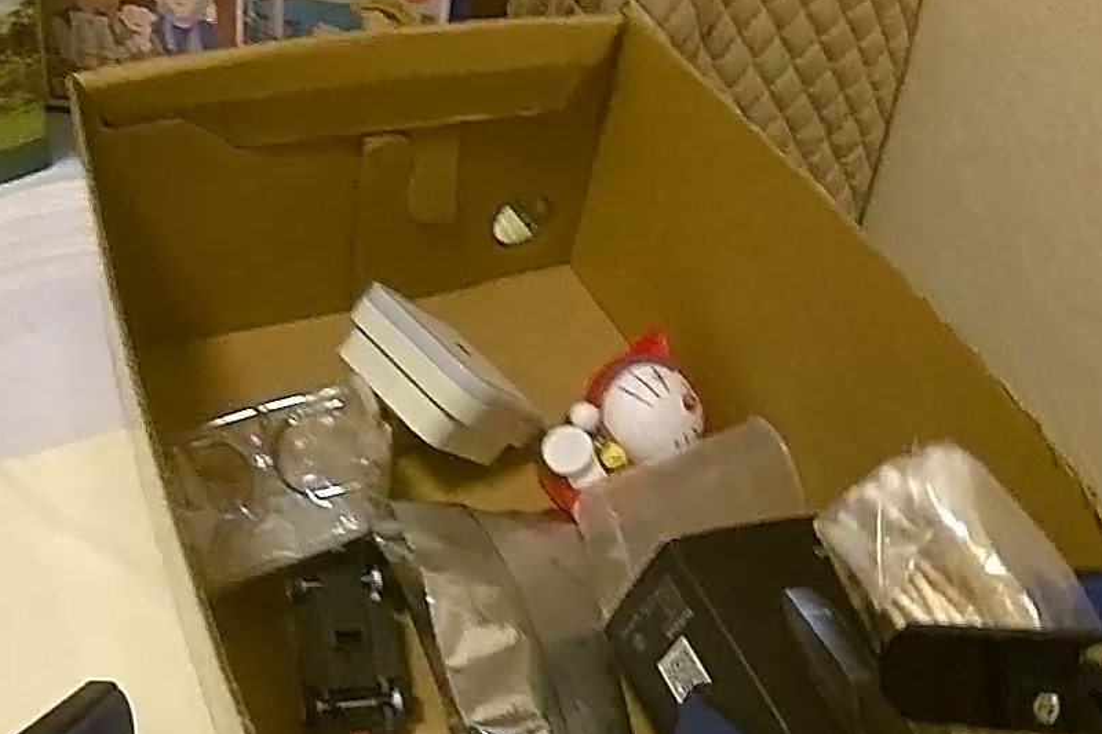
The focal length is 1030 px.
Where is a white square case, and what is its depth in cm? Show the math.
Location: (438, 387)
Edge pixels: (353, 307), (509, 451)
Span in the image = sqrt((509 - 353)**2 + (451 - 307)**2) = 212 px
Actual span ~ 7.3 cm
Distance = focal length * actual span / span in the image = 1030 * 7.3 / 212 = 35.5 cm
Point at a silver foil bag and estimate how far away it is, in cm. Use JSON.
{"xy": [508, 675], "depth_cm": 26.5}
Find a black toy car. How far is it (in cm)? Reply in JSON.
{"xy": [356, 660], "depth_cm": 30.3}
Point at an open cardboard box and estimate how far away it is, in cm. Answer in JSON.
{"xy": [784, 193], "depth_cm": 31.4}
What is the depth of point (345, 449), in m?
0.308
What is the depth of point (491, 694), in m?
0.259
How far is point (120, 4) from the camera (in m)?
0.465
